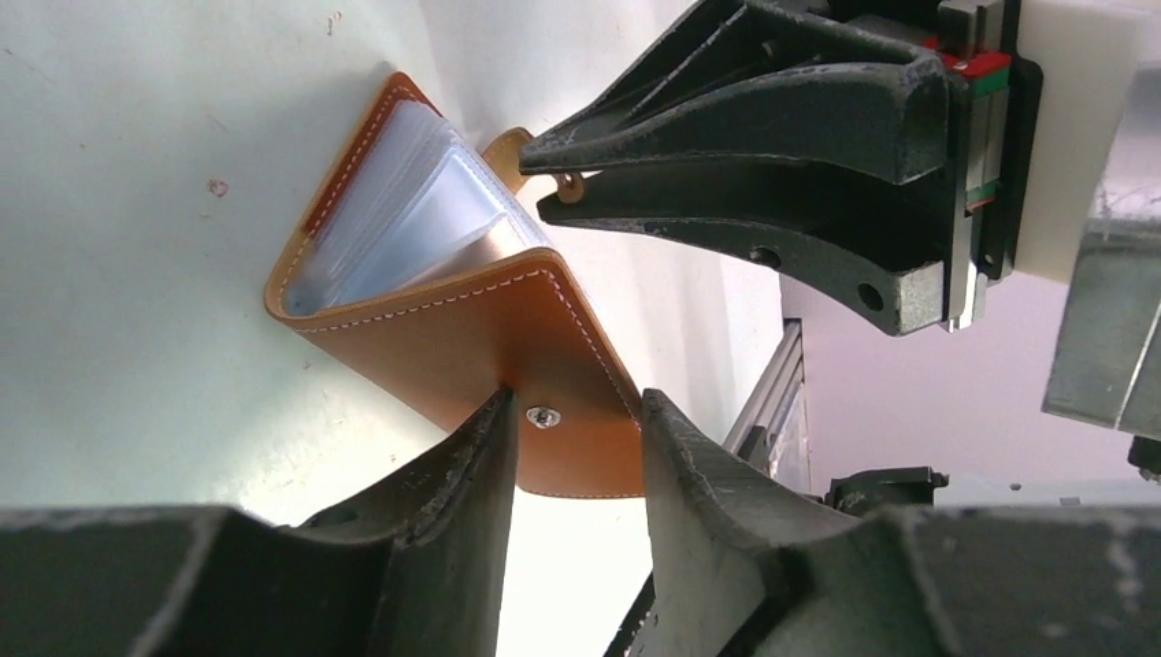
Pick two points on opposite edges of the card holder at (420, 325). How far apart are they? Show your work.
True span: about 9.9 cm
Edge pixels: (328, 175), (634, 385)
Span in pixels = sqrt((634 - 328)^2 + (385 - 175)^2) = 371 px
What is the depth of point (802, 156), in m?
0.132
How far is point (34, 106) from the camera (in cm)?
10.6
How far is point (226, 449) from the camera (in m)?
0.135
